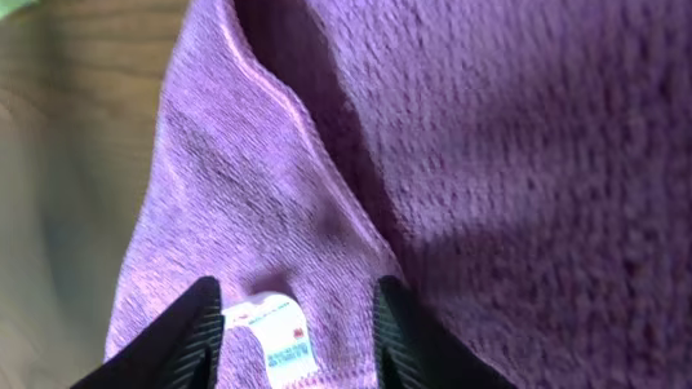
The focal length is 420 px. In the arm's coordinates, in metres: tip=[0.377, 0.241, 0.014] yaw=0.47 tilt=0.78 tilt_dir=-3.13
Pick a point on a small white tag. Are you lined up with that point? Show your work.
Small white tag: pixel (269, 313)
Spot straight below the gripper: (334, 286)
Offset right in the picture: about -0.020 m
Offset up in the picture: about -0.013 m
Picture right, in the arm's axes = (cos(yaw), sin(yaw)) = (cos(0.47), sin(0.47)) = (0.892, 0.453)
Picture up, in the arm's axes = (-sin(yaw), cos(yaw)) = (-0.453, 0.892)
Move = offset right * picture right + offset up * picture up = -0.020 * (0.892, 0.453) + (-0.013) * (-0.453, 0.892) = (-0.012, -0.021) m
New position = tip + move = (0.377, 0.241) + (-0.012, -0.021) = (0.365, 0.220) m
Length of the move = sqrt((-0.012)^2 + (-0.021)^2) = 0.024 m
Lined up (within 0.02 m)? 0.024 >= 0.02, so no
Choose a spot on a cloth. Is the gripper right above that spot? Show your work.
Cloth: pixel (433, 122)
Spot straight below the gripper: (334, 286)
Offset right in the picture: about 0.021 m
Offset up in the picture: about 0.042 m
Picture right, in the arm's axes = (cos(yaw), sin(yaw)) = (cos(0.47), sin(0.47)) = (0.892, 0.453)
Picture up, in the arm's axes = (-sin(yaw), cos(yaw)) = (-0.453, 0.892)
Move = offset right * picture right + offset up * picture up = 0.021 * (0.892, 0.453) + 0.042 * (-0.453, 0.892) = (0.000, 0.047) m
New position = tip + move = (0.377, 0.241) + (0.000, 0.047) = (0.377, 0.288) m
Length of the move = sqrt(0.000^2 + 0.047^2) = 0.047 m
Lined up (within 0.02 m)? 0.047 >= 0.02, so no
